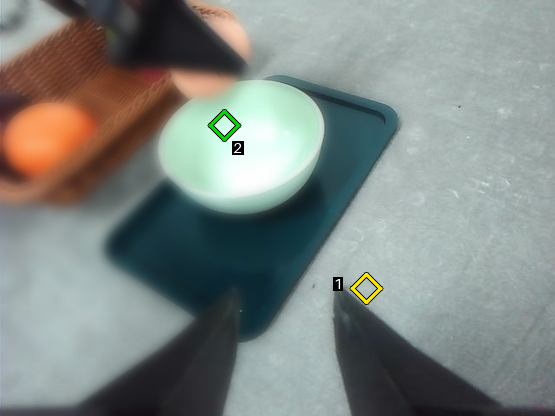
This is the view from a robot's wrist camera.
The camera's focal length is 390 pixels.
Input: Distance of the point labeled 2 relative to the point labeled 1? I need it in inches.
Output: 7.6in
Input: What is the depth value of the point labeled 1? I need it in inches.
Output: 11.5in
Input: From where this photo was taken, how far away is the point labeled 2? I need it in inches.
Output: 14.3in
